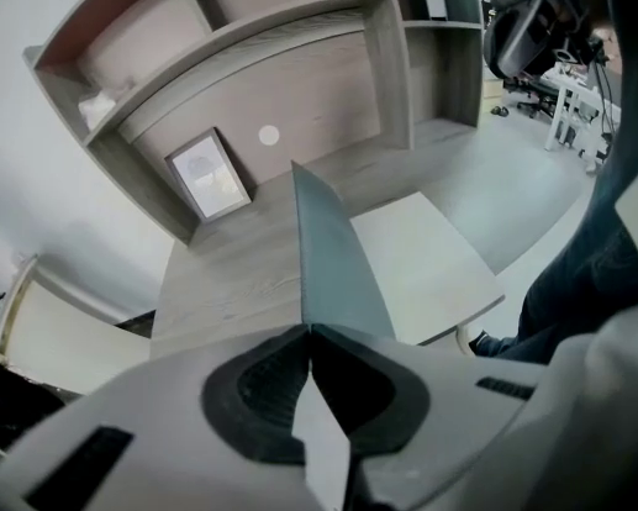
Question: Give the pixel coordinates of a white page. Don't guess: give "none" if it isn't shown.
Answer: (423, 268)

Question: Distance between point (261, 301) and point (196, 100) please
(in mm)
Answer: The distance from point (261, 301) to point (196, 100) is 442mm.

